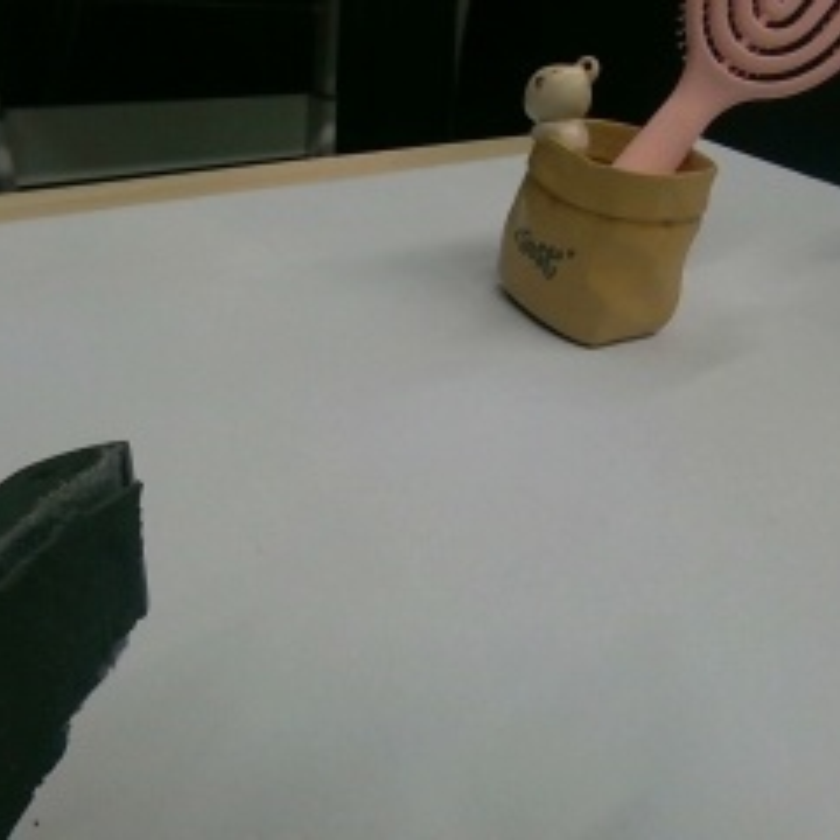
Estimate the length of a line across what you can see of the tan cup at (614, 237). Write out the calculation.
True size ≈ 7.5 cm
Edges: (516, 205), (685, 261)
Apparent size = √((685 − 516)² + (261 − 205)²) = 178 px
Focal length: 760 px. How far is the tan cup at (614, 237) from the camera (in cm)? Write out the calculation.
Distance = focal length × true size / apparent size = 760 × 7.5 / 178 = 32.0 cm
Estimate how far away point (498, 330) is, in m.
0.33
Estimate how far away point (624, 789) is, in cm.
16.3
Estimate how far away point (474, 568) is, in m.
0.21
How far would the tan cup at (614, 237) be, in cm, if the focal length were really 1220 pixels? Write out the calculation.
Distance = focal length × true size / apparent size = 1220 × 7.5 / 178 = 51.4 cm
